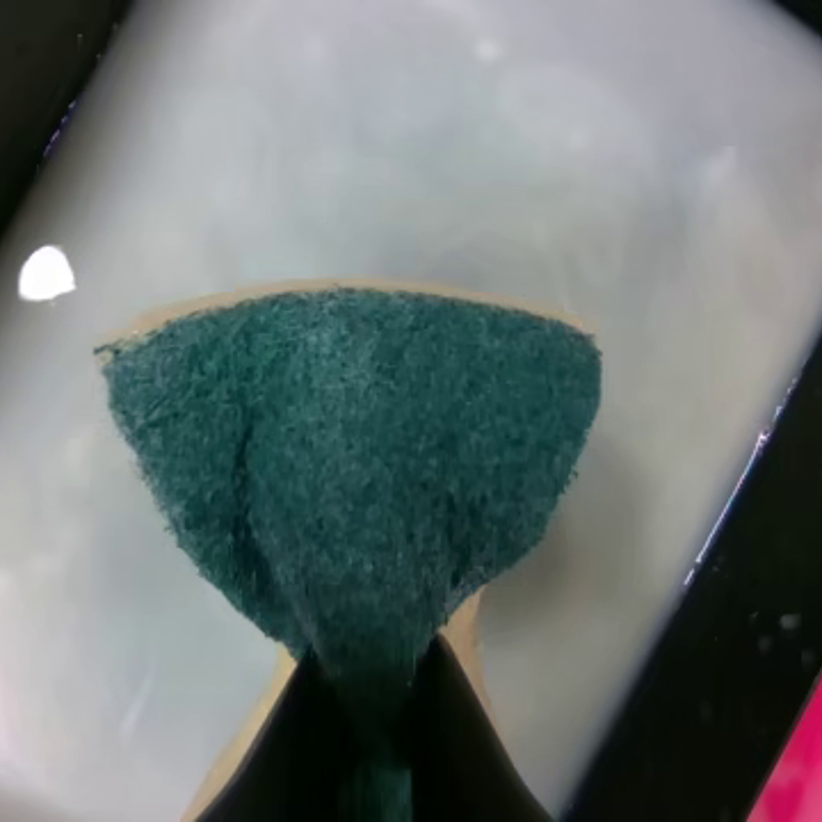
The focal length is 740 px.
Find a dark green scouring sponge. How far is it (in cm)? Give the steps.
Pixel: (352, 421)
Edge pixels: (229, 599), (599, 369)
Size in pixels = √((599 − 229)² + (599 − 369)²) = 436 px
Physical size ≈ 5.0 cm
Depth = focal length × physical size / size in pixels = 740 × 5.0 / 436 = 8.5 cm
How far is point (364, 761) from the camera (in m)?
0.081
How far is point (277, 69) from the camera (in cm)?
15.6
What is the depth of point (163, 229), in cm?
15.5
